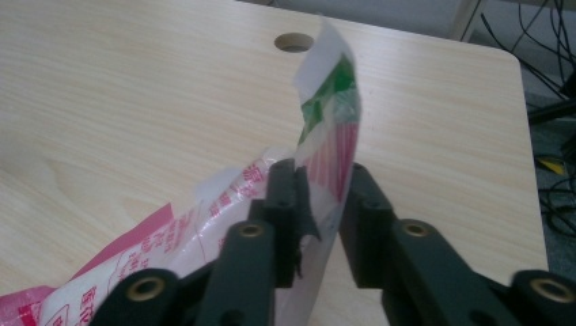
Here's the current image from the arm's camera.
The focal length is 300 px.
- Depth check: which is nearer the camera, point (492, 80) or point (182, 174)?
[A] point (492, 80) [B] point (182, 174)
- [B] point (182, 174)
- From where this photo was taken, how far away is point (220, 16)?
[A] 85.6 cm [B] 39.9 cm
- [B] 39.9 cm
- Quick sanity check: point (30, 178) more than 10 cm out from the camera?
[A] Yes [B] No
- [A] Yes
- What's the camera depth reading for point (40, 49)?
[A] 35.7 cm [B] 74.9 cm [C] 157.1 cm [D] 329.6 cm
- [A] 35.7 cm
